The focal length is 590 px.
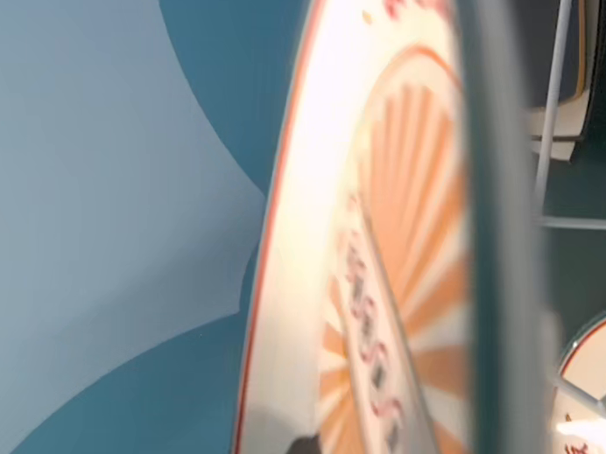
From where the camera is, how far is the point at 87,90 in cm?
66.5

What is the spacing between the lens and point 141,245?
2.415ft

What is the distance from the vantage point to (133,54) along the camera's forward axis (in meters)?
0.672

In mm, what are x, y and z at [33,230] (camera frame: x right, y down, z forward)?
(-277, -5, 687)

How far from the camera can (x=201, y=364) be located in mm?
808

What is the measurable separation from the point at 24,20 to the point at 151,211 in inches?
9.10

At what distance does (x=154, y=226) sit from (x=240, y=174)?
0.372 feet

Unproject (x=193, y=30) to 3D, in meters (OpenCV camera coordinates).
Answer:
(-0.122, -0.219, 0.687)

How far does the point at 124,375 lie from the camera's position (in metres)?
0.772

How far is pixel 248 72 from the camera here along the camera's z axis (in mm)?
725

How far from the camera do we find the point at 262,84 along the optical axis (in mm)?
734

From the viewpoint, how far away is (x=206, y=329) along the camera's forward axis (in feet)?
2.617

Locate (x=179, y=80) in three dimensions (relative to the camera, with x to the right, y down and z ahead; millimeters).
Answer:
(-137, -165, 697)

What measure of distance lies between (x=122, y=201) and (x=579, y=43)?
54.3 cm

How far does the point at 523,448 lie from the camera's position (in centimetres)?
5.5

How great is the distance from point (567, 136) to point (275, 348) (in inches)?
9.74
